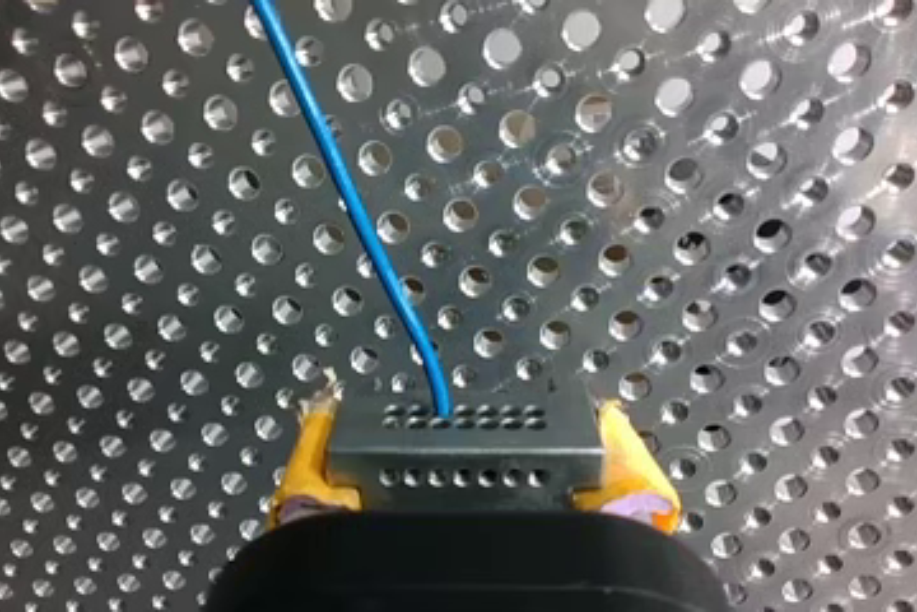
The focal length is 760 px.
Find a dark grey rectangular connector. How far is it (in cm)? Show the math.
Pixel: (505, 457)
Opposite edges: (329, 451), (602, 451)
Span in pixels = 602 - 329 = 273 px
Real span ≈ 4.1 cm
Depth = focal length × real span / span in pixels = 760 × 4.1 / 273 = 11.4 cm
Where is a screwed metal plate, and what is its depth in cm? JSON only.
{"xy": [676, 179], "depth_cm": 20.1}
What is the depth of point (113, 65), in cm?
21.3
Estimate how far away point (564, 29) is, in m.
0.190
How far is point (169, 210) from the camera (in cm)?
22.9
